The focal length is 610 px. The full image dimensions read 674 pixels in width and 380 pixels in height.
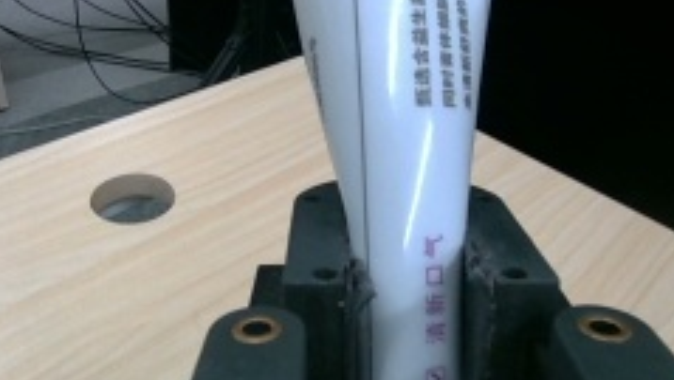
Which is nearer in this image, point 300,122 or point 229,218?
point 229,218

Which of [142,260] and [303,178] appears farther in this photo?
[303,178]

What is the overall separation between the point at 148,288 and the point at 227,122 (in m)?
0.169

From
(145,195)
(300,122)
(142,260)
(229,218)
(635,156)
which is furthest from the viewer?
(635,156)

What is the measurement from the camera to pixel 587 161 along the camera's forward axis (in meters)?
0.849

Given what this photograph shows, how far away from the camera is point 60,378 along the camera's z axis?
269 millimetres

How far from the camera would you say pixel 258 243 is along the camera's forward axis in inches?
13.84

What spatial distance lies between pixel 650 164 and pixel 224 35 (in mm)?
1042

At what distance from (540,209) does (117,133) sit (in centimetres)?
29.2

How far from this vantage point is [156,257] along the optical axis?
334 millimetres

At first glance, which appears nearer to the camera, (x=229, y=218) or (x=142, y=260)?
(x=142, y=260)

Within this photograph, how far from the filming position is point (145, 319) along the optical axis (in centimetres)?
30.0

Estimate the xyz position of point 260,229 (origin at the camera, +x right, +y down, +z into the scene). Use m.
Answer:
(-0.045, 0.023, 0.362)

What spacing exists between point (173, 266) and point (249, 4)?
1057 millimetres

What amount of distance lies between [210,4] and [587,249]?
1278 millimetres

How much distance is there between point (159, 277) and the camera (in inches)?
12.67

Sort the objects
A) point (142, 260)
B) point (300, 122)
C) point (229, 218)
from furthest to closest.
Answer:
point (300, 122)
point (229, 218)
point (142, 260)

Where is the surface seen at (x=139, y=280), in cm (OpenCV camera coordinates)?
(-10.2, 4.7, 31.9)

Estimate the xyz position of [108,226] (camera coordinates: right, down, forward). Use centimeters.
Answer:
(-12.9, 2.1, 34.7)

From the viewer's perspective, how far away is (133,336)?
11.46 inches

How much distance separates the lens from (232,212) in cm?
37.1

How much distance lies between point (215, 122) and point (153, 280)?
0.161 metres

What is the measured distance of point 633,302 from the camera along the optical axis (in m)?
0.348
